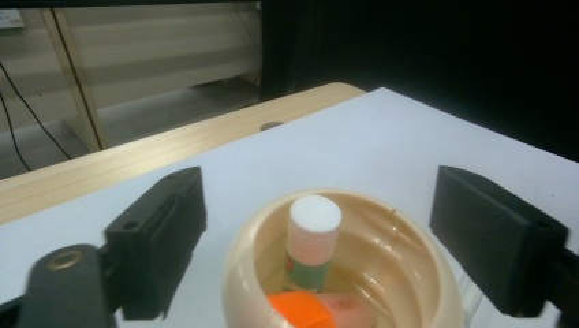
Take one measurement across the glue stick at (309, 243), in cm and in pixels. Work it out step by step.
True span ≈ 2.3 cm
Endpoints: (287, 241), (333, 246)
Span in pixels = √((333 − 287)² + (246 − 241)²) = 46 px
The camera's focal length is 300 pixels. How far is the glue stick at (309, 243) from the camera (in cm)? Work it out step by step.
Depth = focal length × true span ÷ span in pixels = 300 × 2.3 ÷ 46 = 15.0 cm
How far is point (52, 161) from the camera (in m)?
1.298
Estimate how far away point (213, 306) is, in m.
0.201
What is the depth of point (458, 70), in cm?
78.9
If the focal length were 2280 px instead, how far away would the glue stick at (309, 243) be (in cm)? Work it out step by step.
Depth = focal length × true span ÷ span in pixels = 2280 × 2.3 ÷ 46 = 114.0 cm
